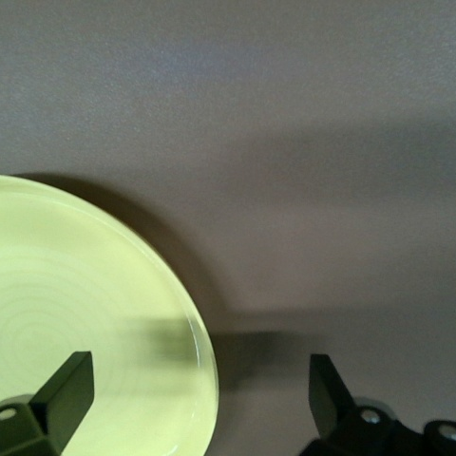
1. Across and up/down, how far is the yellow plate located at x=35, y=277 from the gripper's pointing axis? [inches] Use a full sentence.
The sideways and vertical offset from the gripper's axis to the yellow plate located at x=35, y=277 is 3.1 in left and 1.5 in up.
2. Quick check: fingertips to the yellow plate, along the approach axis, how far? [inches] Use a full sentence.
The remaining forward travel before the fingers are even with the yellow plate is 0.3 in.
